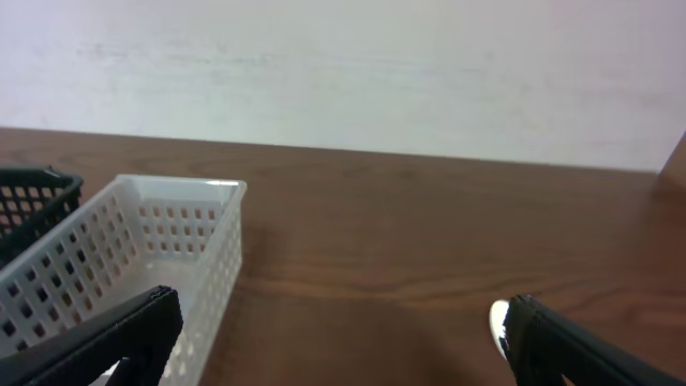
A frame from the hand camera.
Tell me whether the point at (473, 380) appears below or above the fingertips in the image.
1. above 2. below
2. below
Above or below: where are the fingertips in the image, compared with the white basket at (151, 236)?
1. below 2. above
1. below
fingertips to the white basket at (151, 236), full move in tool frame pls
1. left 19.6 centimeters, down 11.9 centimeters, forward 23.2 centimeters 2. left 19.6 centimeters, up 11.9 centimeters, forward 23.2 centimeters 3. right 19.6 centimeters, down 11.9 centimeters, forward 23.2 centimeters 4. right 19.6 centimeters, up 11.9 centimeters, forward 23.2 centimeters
1. left 19.6 centimeters, down 11.9 centimeters, forward 23.2 centimeters
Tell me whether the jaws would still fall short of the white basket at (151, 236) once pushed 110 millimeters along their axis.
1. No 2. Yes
2. Yes
